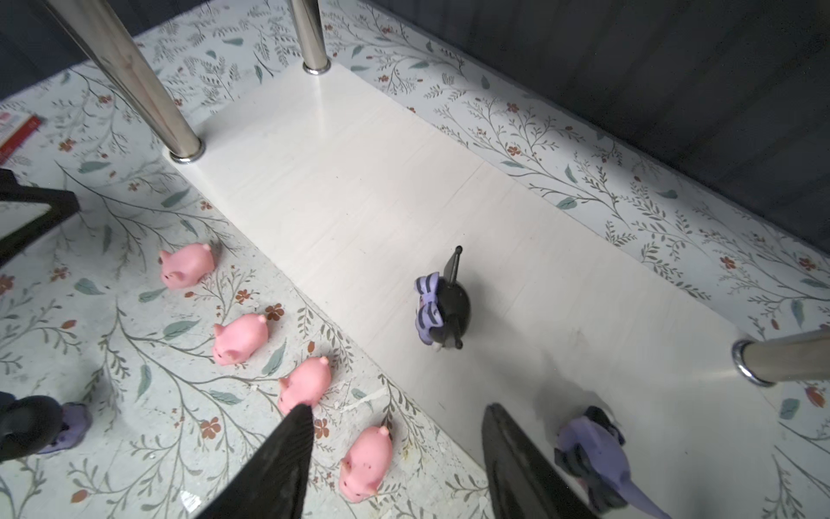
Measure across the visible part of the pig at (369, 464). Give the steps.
Actual size ≈ 3.1 cm
Edge pixels: (346, 454), (386, 472)
Apparent size = √((386 − 346)² + (472 − 454)²) = 44 px
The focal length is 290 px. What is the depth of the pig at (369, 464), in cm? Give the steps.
Distance = focal length × actual size ÷ apparent size = 290 × 3.1 ÷ 44 = 20.4 cm
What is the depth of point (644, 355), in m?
0.210
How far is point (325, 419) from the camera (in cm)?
24.1
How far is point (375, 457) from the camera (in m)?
0.211
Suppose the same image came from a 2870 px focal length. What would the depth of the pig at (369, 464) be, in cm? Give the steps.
Distance = focal length × actual size ÷ apparent size = 2870 × 3.1 ÷ 44 = 202.2 cm
